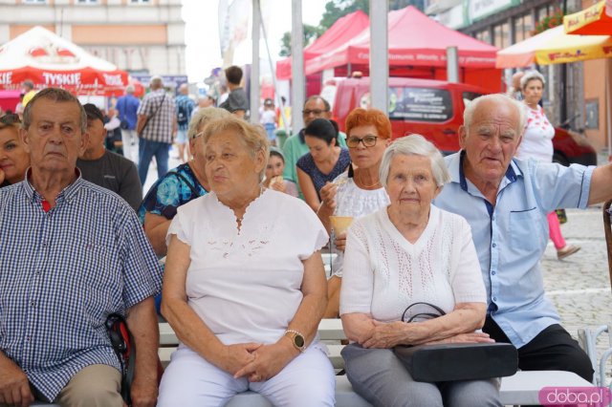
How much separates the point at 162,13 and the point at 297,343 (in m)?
68.1

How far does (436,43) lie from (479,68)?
52.6 inches

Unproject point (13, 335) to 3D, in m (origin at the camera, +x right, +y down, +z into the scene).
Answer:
(-1.09, 0.50, 3.48)

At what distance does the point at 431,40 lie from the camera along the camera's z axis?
20.9 meters

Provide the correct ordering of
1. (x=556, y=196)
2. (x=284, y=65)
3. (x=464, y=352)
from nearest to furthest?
(x=464, y=352)
(x=556, y=196)
(x=284, y=65)

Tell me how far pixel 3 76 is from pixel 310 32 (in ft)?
156

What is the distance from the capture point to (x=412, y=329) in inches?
134

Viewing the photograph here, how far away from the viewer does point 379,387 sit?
3.34m

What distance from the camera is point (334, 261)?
4855 mm

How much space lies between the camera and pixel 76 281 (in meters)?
3.52

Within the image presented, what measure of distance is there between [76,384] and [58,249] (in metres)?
0.52

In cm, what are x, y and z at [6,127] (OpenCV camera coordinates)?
(-152, -39, 473)

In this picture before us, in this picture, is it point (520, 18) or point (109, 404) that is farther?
point (520, 18)

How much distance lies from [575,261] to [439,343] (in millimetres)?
6663

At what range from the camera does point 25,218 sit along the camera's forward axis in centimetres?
361

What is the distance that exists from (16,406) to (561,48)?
472 inches

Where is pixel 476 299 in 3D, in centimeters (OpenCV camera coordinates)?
(64, 36, 351)

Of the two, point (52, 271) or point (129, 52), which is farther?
point (129, 52)

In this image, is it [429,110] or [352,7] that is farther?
[352,7]

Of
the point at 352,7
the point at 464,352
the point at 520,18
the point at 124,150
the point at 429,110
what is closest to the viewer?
the point at 464,352

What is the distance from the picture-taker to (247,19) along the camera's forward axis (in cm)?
1007

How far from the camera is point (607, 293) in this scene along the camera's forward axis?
7.94 m

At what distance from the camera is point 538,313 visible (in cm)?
393
